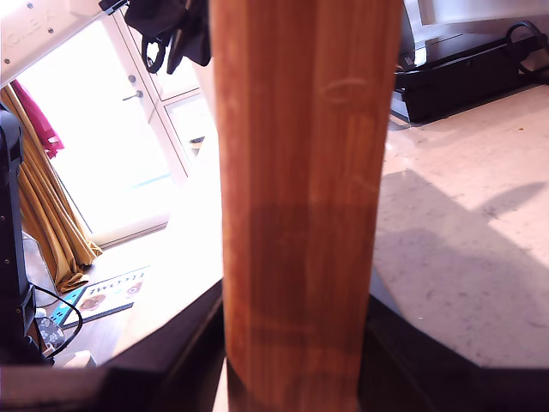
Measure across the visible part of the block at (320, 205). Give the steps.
Actual size ≈ 3.6 cm
Edge pixels: (222, 205), (377, 205)
Size in pixels = 377 - 222 = 155 px
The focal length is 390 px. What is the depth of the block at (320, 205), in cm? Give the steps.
Depth = focal length × actual size / size in pixels = 390 × 3.6 / 155 = 9.1 cm
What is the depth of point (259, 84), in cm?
8.0
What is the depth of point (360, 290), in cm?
10.0
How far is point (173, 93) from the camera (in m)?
2.62
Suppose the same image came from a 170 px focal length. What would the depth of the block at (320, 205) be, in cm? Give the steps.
Depth = focal length × actual size / size in pixels = 170 × 3.6 / 155 = 3.9 cm
